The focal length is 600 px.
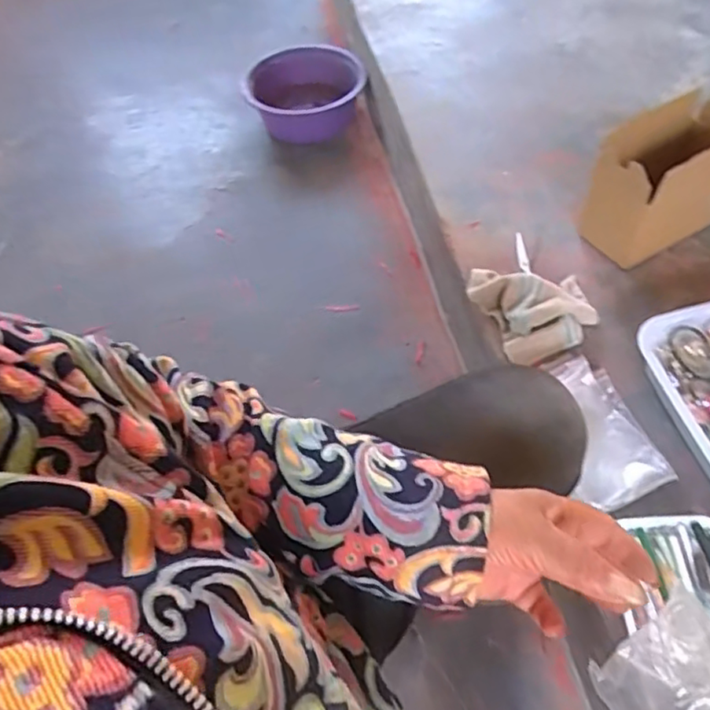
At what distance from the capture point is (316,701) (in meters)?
0.249

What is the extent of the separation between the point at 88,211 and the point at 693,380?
134.1 centimetres

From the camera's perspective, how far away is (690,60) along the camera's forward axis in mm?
1196

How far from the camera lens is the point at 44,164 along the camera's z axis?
1480mm

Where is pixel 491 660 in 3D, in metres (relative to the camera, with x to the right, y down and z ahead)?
(0.175, 0.390, 0.778)

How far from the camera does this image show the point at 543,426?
46.2 centimetres

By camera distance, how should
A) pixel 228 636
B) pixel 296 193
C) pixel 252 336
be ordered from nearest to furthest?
pixel 228 636 → pixel 252 336 → pixel 296 193

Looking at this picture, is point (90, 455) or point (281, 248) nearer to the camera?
point (90, 455)

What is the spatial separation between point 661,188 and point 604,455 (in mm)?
355

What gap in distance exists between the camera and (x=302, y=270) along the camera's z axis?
3.946 feet

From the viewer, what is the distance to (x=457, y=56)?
1.266 meters

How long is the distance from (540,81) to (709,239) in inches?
20.61

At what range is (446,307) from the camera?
108.7 cm

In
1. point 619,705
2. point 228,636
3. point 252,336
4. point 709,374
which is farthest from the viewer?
point 252,336

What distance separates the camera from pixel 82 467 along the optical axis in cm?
23.6

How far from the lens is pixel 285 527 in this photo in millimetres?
357

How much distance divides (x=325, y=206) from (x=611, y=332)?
28.04 inches

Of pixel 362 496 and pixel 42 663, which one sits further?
pixel 362 496

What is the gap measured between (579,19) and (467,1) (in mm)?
264

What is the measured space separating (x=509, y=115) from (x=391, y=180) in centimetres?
27.4

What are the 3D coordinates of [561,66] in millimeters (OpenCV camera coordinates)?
(433, -605, 1225)

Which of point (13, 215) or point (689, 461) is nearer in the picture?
point (689, 461)

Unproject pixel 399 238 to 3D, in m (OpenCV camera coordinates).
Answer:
(0.088, -0.233, 1.191)
